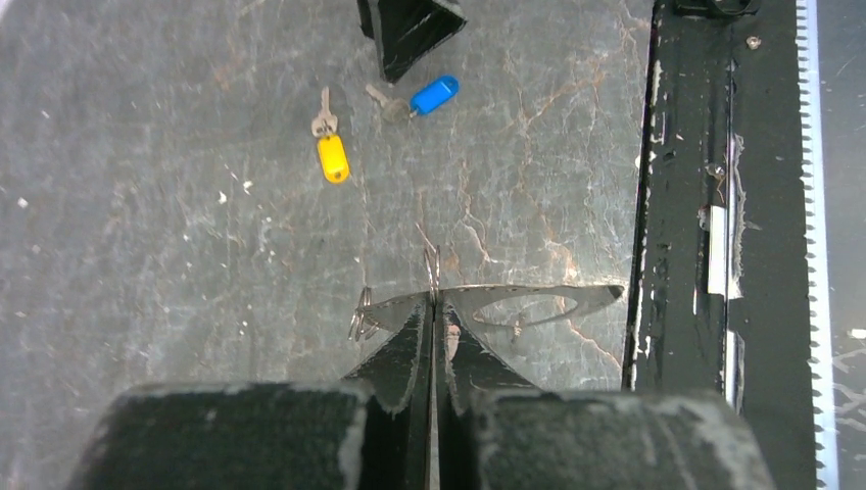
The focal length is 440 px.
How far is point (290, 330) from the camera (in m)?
0.346
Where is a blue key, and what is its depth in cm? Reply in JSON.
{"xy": [443, 89], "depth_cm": 39.4}
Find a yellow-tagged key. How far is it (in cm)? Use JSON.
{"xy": [332, 152], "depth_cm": 38.8}
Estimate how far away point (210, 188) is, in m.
0.395
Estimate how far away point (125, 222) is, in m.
0.394
